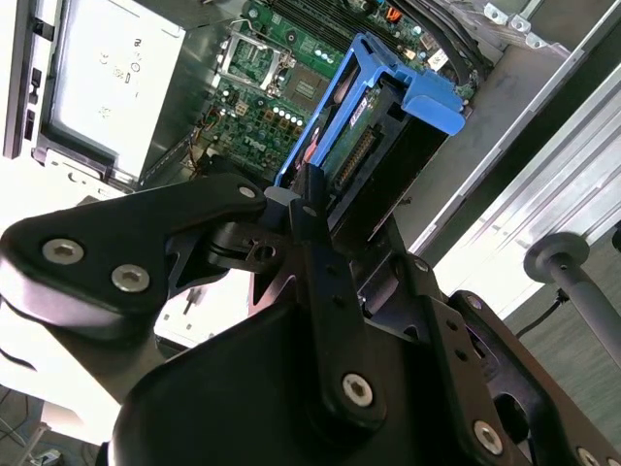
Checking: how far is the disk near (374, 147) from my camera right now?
approximately 13.1 centimetres
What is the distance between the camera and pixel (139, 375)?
approximately 6.6 centimetres
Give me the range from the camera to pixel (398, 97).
approximately 12.8 centimetres
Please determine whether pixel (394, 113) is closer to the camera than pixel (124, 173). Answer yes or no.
yes
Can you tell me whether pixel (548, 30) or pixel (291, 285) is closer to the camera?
pixel (291, 285)
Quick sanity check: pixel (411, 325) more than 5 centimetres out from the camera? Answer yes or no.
yes
